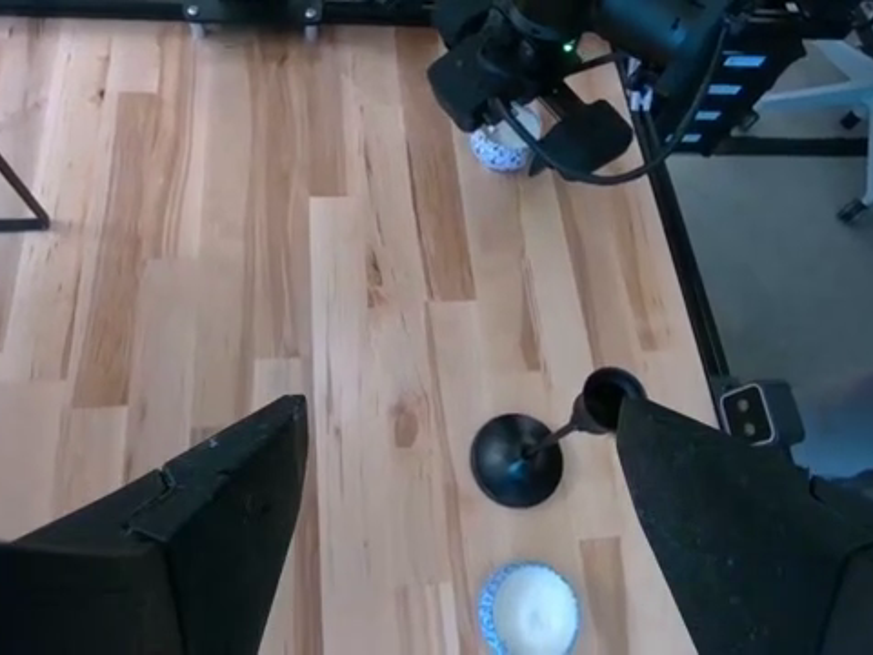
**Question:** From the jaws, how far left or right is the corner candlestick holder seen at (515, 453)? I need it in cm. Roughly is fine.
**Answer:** 6 centimeters to the right

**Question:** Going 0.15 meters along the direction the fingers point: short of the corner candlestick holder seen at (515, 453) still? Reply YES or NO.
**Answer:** YES

